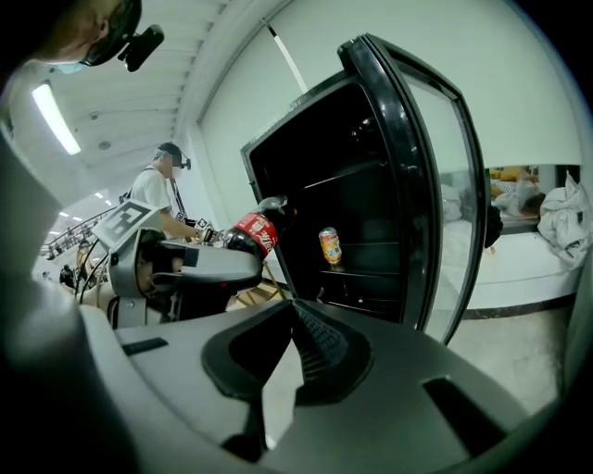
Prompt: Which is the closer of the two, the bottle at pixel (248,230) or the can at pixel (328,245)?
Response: It looks like the bottle is nearer.

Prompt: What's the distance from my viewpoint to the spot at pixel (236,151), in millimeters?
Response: Its depth is about 1307 mm.

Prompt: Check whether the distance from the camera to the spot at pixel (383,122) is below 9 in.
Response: Yes

